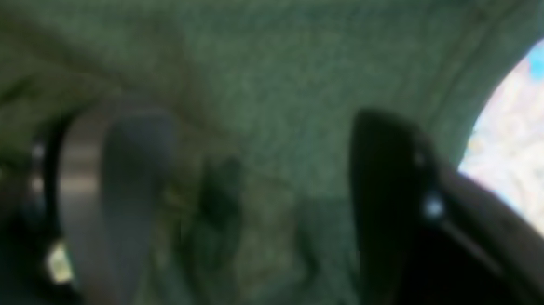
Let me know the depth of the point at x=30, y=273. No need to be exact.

8 cm

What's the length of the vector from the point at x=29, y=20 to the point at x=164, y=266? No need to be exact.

12 cm

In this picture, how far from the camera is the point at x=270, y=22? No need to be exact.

21 cm

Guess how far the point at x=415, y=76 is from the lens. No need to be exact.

21 cm

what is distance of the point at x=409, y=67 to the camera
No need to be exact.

21 cm

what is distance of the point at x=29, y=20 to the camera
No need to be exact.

21 cm

